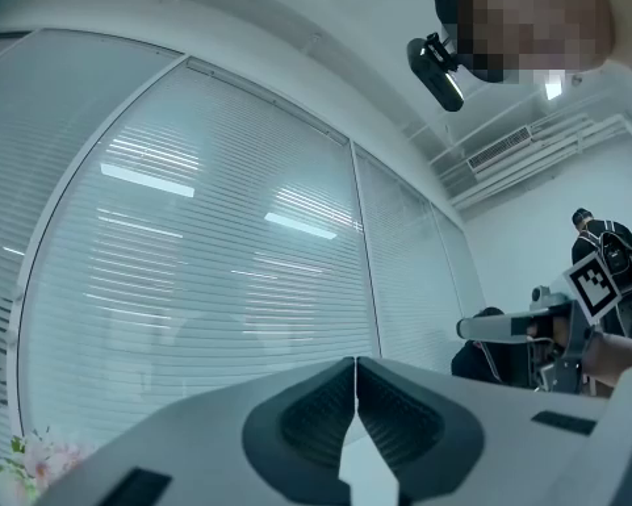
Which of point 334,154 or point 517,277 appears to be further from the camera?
point 517,277

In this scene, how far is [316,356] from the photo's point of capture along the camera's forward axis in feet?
1.909

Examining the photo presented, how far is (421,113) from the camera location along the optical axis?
1799 mm

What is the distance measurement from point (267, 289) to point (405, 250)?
2.852 feet

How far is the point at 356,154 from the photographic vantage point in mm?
1223

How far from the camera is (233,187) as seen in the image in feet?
2.128

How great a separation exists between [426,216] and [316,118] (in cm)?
120.1

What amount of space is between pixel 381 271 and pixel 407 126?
2273mm

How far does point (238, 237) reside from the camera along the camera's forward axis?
599 mm

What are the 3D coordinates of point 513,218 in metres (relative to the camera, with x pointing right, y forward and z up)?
(2.600, 1.858, 0.500)

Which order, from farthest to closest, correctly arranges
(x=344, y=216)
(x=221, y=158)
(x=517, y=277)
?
(x=517, y=277), (x=344, y=216), (x=221, y=158)

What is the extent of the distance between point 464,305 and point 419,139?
216.4cm

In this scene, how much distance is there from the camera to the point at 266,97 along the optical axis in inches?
37.37

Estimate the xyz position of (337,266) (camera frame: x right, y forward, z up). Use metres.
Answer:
(0.082, 0.777, -0.052)

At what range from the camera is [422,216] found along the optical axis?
1514 millimetres

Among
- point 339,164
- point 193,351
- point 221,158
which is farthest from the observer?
point 339,164

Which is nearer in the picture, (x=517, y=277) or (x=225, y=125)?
(x=225, y=125)

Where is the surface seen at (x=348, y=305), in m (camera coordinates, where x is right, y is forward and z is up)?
(0.122, 0.732, -0.201)

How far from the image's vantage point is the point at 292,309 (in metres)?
0.607

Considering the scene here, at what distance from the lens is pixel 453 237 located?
1.891 metres

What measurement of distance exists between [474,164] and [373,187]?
180.8 centimetres

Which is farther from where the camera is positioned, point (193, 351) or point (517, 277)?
point (517, 277)

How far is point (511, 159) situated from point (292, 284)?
2846 millimetres
